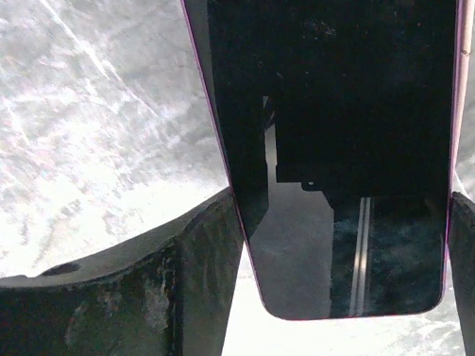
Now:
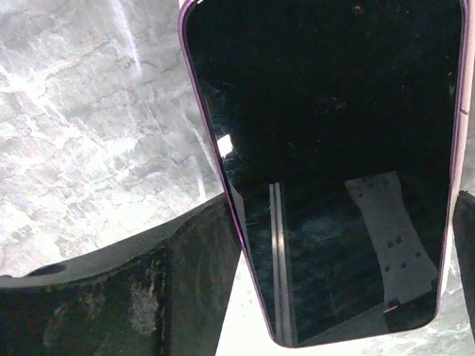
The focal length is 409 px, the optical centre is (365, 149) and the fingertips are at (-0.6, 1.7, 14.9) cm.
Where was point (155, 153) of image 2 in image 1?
[206, 117]
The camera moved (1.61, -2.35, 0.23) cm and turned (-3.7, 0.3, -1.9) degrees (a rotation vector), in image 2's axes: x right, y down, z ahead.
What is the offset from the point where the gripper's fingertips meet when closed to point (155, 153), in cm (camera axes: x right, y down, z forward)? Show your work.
Match in image 1: (206, 117)
Lens distortion: small
With the camera's turn undone = (206, 117) rotated by (3.7, -0.3, 1.9) degrees = (204, 85)
Disparity in y = 85 - 153 = -68 px
Pixels from centre = 85 - 149 = -64 px
Depth = (focal length × move down - pixels from centre × move ahead) / disparity = (409 × (-2.35) - (-64) × 0.23) / (-68) = (-961.15 - (-14.72)) / (-68) = -946.43 / (-68) = 13.9 cm
Right of the camera = (x - centre x) × depth / focal length = (155 - 365) × 13.9 / 409 = -7.1 cm
Down from the camera = (y - centre y) × depth / focal length = (153 - 149) × 13.9 / 409 = 0.1 cm
Offset = (right, down, depth) - fingertips = (-7.1, 0.1, 13.9) - (-0.6, 1.7, 14.9) = (-6.5, -1.6, -1.0) cm
Between the fingers? no
